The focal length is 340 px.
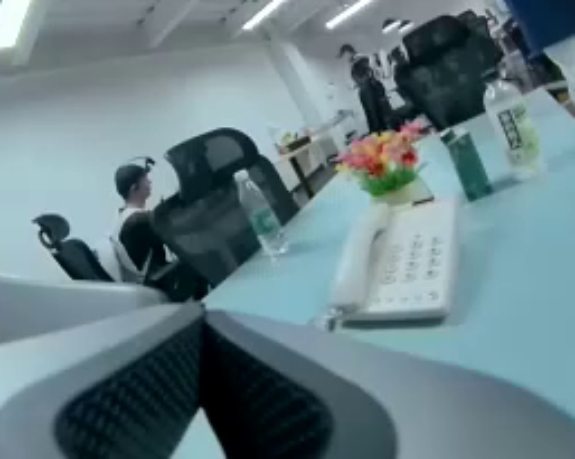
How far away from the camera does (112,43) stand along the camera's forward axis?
2.83 metres

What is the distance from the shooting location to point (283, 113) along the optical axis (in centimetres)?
439.2

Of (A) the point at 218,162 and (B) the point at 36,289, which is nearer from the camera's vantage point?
(B) the point at 36,289

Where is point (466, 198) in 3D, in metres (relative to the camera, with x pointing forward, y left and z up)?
(0.636, -0.340, 0.046)

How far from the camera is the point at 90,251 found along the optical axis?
1.61 meters

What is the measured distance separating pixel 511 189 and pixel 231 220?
0.69 m

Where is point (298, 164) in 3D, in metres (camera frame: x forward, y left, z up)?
(3.968, -0.143, 0.747)

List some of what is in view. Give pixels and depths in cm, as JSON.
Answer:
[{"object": "phone", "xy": [408, 260], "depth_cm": 47.7}]

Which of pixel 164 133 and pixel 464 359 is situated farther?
pixel 164 133

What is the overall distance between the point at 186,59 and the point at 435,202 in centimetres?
375.9

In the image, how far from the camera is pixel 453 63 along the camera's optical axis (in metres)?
1.44

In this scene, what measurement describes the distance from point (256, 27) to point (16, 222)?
12.841 feet

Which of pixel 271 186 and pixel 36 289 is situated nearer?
pixel 36 289

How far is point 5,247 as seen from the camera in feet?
6.72

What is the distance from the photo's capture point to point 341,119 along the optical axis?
14.334 ft

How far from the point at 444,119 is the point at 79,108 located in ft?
9.39

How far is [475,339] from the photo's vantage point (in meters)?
0.36

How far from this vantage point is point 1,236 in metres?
2.03
